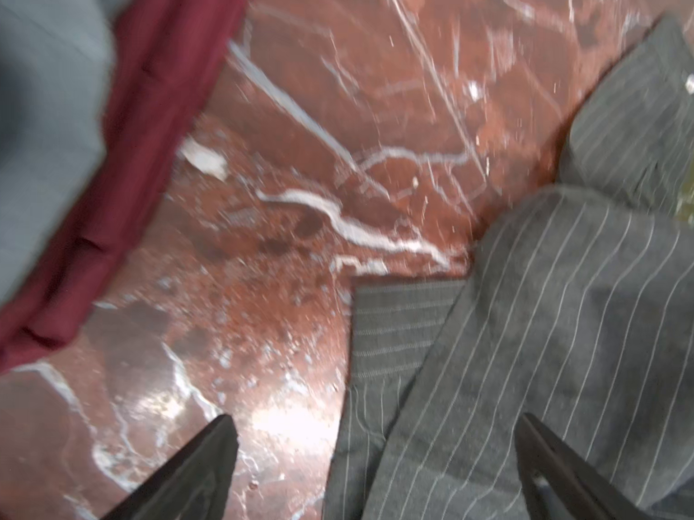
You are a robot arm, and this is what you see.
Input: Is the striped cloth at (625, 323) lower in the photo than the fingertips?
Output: No.
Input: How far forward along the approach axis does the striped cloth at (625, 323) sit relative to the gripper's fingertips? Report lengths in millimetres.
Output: 71mm.
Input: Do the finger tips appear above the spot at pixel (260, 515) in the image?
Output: Yes.
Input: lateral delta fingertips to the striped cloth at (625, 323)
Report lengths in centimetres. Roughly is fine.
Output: Right by 14cm.
